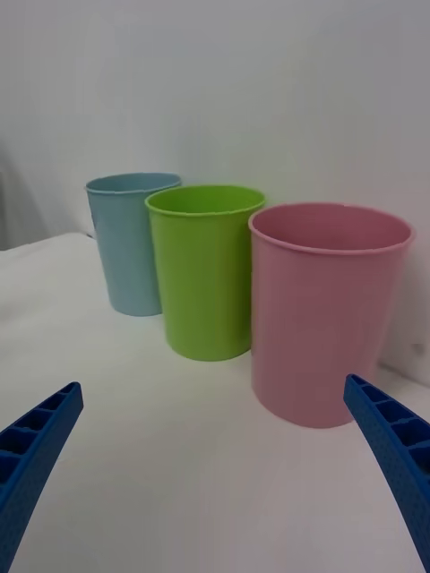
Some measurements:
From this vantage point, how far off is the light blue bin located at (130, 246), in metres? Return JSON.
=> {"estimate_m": 0.556}
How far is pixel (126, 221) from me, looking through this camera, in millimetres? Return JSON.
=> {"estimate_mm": 533}
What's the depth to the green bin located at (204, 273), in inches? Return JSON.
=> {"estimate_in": 17.4}
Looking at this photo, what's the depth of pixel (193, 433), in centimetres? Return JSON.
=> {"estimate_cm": 40.0}
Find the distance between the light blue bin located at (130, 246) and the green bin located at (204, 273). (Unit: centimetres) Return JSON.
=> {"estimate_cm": 17.2}
